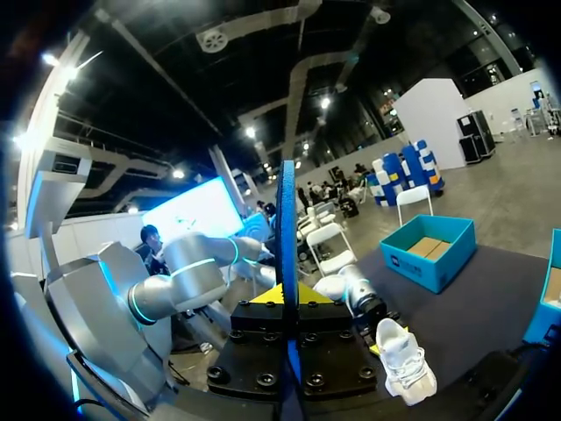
I'd like the distance from the camera to the insole @ <287, 228>. (Unit: m) Number only.
=> 0.09
Who's closer to the camera, the spot at <372, 174> or the spot at <270, 175>?
=> spot at <372, 174>
Compare the depth of the spot at <372, 101> and the spot at <305, 264>; which is closer to the camera?
=> spot at <305, 264>
Depth to the spot at <427, 274>, please. (Unit: m) Number only.
=> 0.49
The spot at <321, 139> is how far from the camera? (Unit: m) Number only.
=> 6.70
Not the pixel distance, the real one: how far is the insole @ <287, 228> from the spot at <311, 272>? (Unit: m) Number only.
=> 3.19
Quick one: depth of the spot at <311, 272>? (Unit: m) Number only.
=> 3.10
